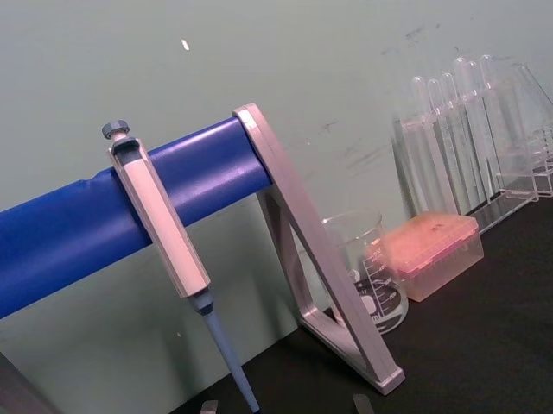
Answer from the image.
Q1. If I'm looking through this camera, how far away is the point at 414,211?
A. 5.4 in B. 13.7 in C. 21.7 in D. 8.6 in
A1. C

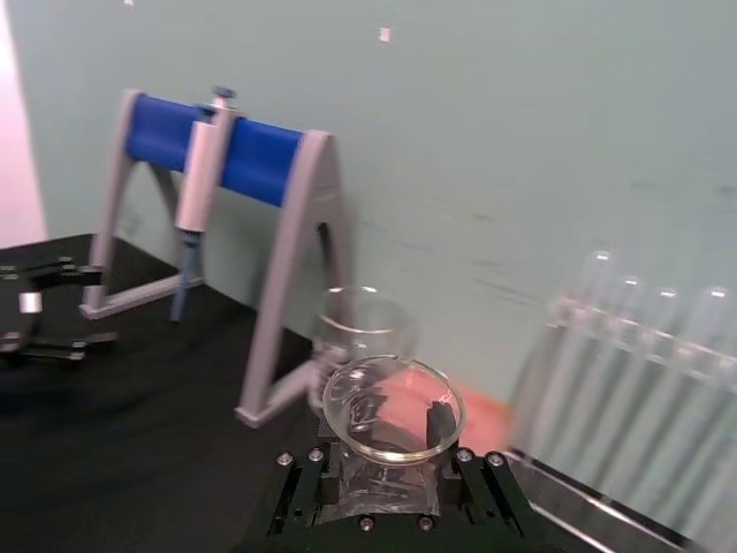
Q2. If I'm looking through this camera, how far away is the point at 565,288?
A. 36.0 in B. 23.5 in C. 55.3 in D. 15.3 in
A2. D

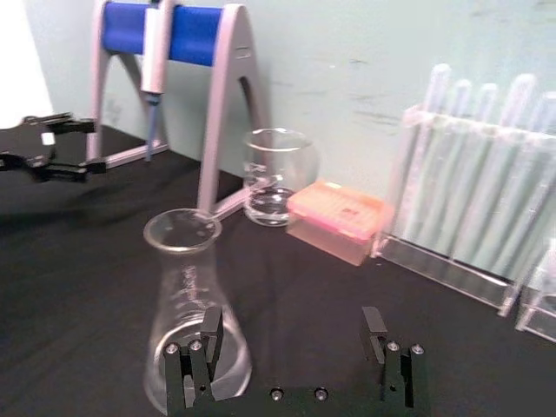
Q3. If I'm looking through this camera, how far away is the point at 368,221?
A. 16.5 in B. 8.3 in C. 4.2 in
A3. A

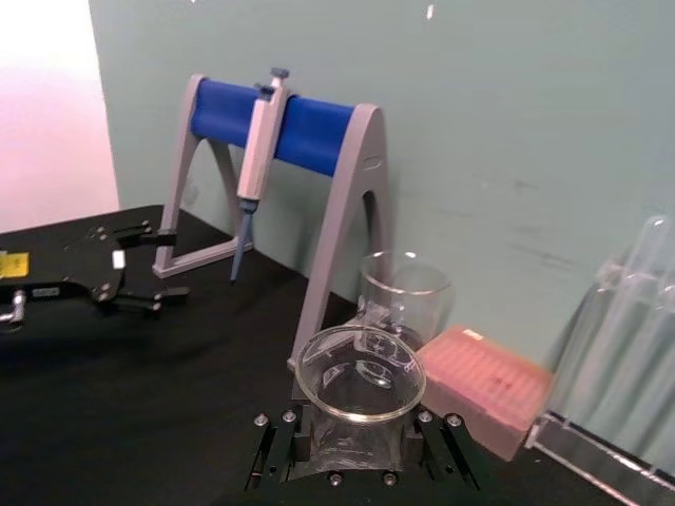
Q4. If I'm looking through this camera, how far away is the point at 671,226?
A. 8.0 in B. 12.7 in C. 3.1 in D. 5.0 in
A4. B

